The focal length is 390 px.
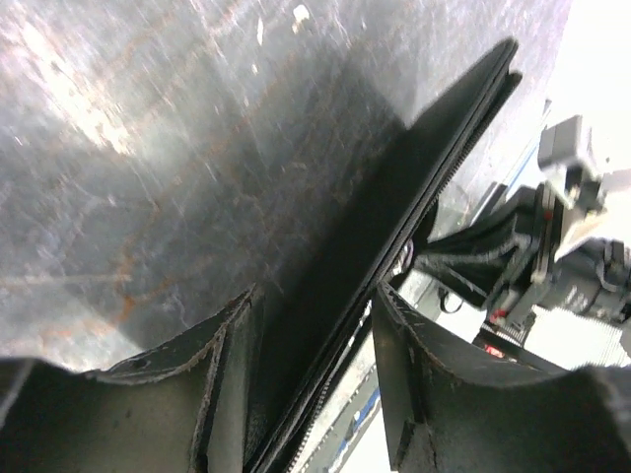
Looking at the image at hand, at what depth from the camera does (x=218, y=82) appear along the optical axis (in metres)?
0.137

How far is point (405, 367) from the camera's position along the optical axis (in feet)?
0.278

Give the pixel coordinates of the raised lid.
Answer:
[394, 217]

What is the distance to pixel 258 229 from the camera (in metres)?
0.185

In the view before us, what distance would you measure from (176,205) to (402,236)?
9.9 cm

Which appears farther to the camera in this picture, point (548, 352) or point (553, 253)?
point (548, 352)

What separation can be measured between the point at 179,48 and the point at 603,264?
27.8 centimetres

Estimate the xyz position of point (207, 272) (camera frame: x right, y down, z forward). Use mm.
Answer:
(-50, 15, 169)

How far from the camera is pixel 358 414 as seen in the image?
17.02 inches

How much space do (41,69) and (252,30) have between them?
71 millimetres

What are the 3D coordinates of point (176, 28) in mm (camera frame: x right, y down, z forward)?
(-45, -65, 118)

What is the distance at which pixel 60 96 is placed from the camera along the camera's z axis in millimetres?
101

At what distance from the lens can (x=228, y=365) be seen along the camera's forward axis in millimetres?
90

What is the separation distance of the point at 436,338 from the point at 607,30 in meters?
0.644

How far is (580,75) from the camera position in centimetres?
58.6

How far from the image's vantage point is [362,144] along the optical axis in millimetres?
229

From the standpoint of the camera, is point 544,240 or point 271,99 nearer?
point 271,99
